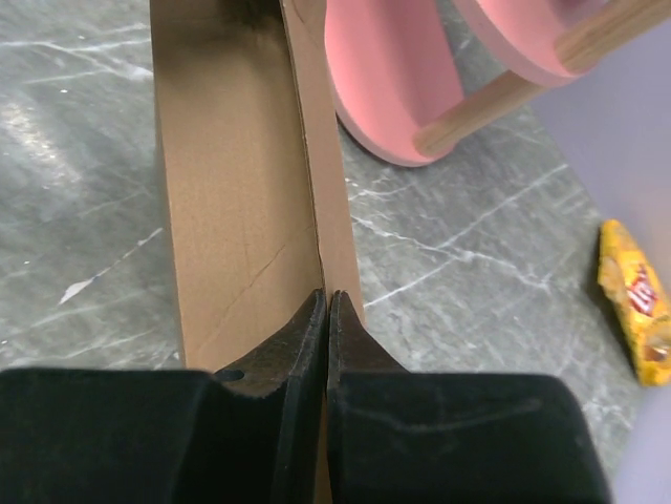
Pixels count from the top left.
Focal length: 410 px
Depth comparison of the spot at pixel (x=498, y=41) and the spot at pixel (x=257, y=370): the farther is the spot at pixel (x=498, y=41).
Depth comparison of the spot at pixel (x=87, y=53) and the spot at pixel (x=346, y=359): the farther is the spot at pixel (x=87, y=53).
Depth comparison of the spot at pixel (x=648, y=223) and the spot at pixel (x=350, y=395): the farther is the spot at pixel (x=648, y=223).
Seen from the camera, the spot at pixel (x=466, y=277) lies at a depth of 47.9 cm.
